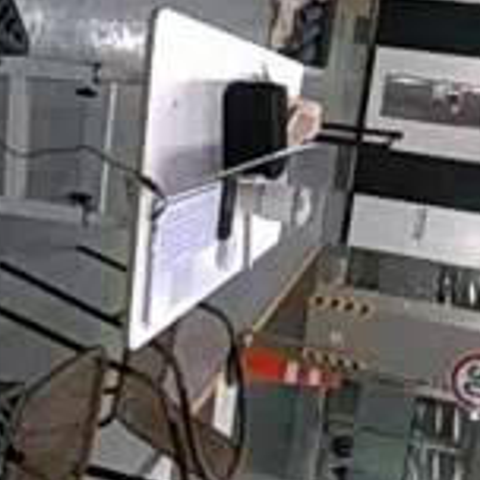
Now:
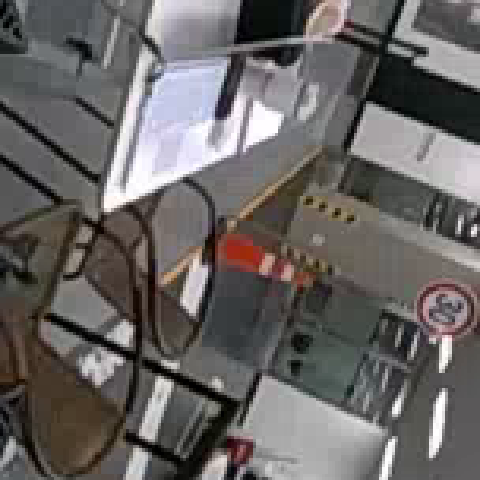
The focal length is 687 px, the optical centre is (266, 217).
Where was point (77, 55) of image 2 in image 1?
[79, 206]
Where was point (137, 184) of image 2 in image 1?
[157, 317]
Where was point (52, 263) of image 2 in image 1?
[84, 414]
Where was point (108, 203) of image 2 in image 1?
[134, 340]
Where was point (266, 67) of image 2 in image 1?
[257, 182]
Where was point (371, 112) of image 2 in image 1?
[360, 202]
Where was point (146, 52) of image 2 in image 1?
[146, 191]
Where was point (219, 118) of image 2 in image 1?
[222, 238]
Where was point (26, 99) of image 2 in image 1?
[32, 257]
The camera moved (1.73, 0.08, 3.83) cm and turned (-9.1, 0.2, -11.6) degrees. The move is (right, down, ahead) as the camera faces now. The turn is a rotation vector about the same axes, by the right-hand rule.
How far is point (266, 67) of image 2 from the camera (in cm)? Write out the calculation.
In image 1: (257, 182)
Lens distortion: small
Without the rotation = (257, 182) rotated by (9.1, -0.2, 11.6) degrees = (273, 70)
Shift in x = 273 - 266 = 7 px, too small to triangulate
Depth ≈ 156.2 cm
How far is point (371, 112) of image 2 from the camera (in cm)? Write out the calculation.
In image 1: (360, 202)
Lens distortion: small
Without the rotation = (360, 202) rotated by (9.1, -0.2, 11.6) degrees = (371, 112)
Shift in x = 371 - 371 = 0 px, too small to triangulate
Depth ≈ 875.5 cm
